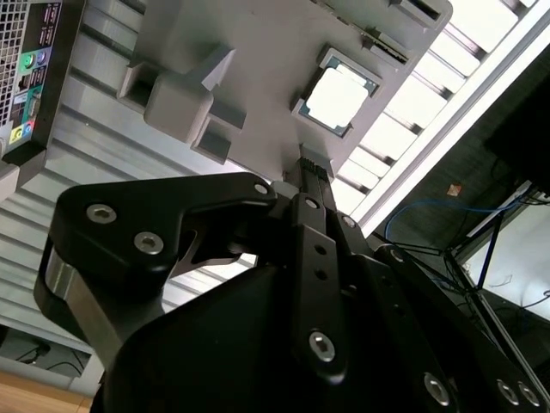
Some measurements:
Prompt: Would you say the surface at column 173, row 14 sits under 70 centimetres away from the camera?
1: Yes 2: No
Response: 1

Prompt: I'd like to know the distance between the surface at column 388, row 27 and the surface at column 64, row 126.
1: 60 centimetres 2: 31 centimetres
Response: 2

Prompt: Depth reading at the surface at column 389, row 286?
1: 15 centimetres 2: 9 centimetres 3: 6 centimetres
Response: 2

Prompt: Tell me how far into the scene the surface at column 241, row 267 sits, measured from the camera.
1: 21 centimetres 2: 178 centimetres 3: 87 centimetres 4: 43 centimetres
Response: 4

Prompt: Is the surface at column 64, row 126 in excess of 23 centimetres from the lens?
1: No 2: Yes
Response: 2

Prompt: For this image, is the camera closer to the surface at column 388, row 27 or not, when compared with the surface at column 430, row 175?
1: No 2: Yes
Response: 2

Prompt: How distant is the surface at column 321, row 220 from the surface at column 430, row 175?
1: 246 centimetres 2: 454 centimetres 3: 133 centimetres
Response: 3

